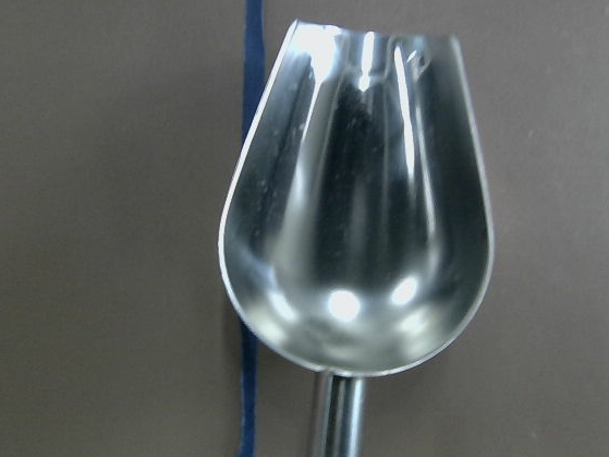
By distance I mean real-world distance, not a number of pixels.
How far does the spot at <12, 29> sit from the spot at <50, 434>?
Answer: 18.5 cm
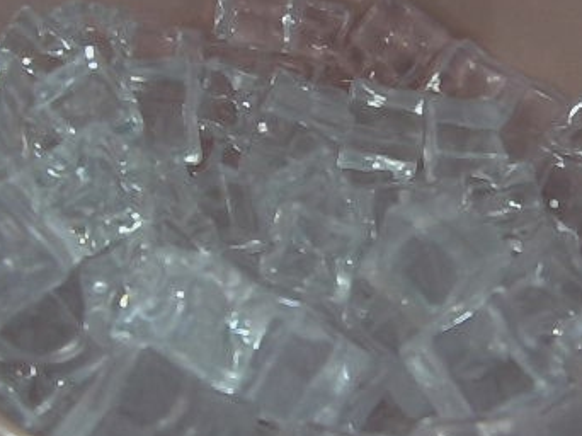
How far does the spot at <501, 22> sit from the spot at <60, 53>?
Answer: 13.2 cm
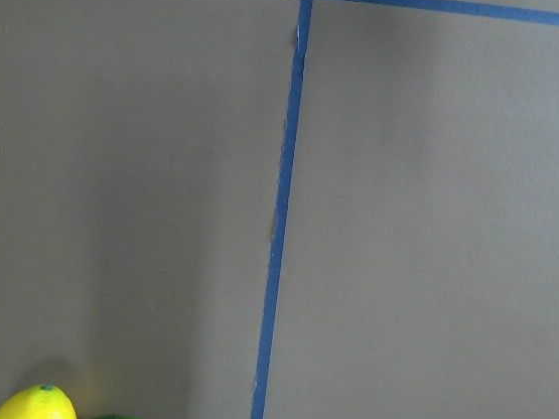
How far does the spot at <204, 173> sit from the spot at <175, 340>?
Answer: 13.7 cm
